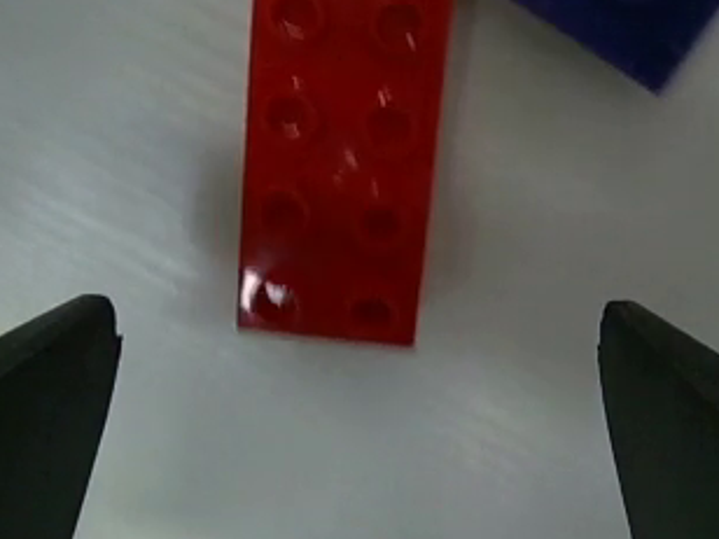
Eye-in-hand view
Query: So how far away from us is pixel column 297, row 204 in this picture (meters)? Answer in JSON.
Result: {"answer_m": 0.150}
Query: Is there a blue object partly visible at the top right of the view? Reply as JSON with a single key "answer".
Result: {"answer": "yes"}
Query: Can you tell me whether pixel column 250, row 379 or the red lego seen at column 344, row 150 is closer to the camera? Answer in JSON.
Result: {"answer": "red lego seen at column 344, row 150"}
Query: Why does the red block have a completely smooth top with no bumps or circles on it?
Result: The red block's top isn't smooth, as it has two columns of round studs on it.
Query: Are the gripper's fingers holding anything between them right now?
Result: No, neither finger is touching anything.
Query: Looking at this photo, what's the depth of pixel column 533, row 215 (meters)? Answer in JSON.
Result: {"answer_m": 0.167}
